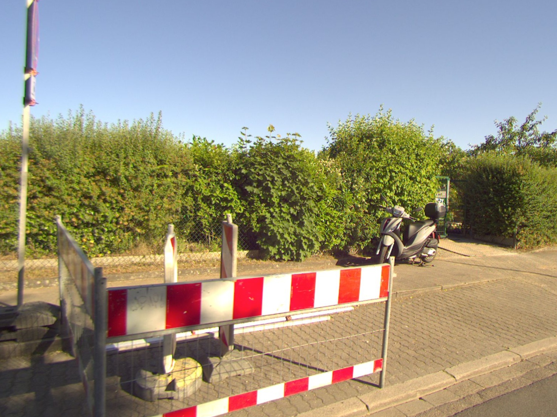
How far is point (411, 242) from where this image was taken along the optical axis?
23.7 feet

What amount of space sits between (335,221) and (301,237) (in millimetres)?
857

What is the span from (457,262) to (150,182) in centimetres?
619

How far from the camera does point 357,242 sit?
788 cm

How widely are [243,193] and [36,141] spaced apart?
313 cm

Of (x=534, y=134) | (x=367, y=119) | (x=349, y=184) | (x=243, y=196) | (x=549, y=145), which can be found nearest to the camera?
(x=243, y=196)

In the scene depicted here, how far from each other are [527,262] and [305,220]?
5329 millimetres

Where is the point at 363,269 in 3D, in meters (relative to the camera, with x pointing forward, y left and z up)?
(6.68, -1.54, -1.06)

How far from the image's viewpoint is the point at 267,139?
6798 millimetres

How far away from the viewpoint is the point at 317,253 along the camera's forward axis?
7422mm

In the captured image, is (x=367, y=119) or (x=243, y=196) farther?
(x=367, y=119)

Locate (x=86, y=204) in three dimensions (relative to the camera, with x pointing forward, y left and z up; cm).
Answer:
(640, 314, 6)

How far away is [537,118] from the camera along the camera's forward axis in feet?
42.3

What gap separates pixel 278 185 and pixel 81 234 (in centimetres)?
313

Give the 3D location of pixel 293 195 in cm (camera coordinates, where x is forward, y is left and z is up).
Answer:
(686, -28, 23)

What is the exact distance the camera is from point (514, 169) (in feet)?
33.9

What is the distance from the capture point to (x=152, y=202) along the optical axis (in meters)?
6.00

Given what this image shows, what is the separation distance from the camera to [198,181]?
250 inches

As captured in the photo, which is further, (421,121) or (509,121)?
(509,121)

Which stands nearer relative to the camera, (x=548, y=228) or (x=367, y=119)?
(x=367, y=119)

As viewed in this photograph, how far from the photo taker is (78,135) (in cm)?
569

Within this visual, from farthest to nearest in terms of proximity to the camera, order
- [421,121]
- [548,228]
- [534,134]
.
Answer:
[534,134] > [548,228] > [421,121]

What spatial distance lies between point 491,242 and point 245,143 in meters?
8.31
